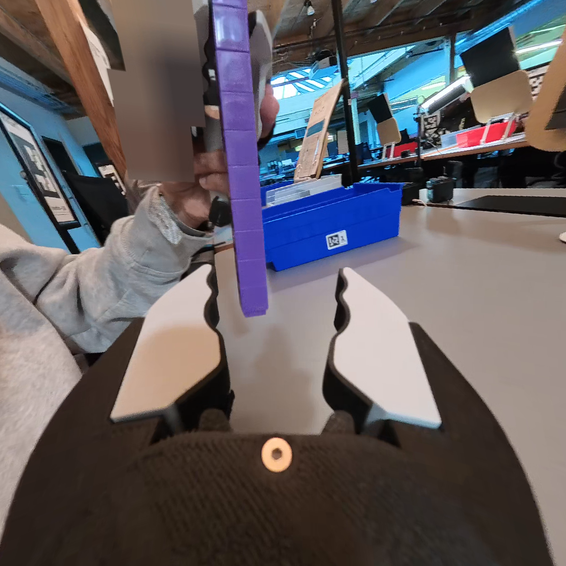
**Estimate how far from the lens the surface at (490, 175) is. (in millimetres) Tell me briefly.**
1861 millimetres or so.

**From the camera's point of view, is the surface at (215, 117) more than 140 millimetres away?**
yes

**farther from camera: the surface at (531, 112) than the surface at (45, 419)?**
yes

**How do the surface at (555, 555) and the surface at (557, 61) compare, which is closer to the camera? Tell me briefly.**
The surface at (555, 555), it seems.

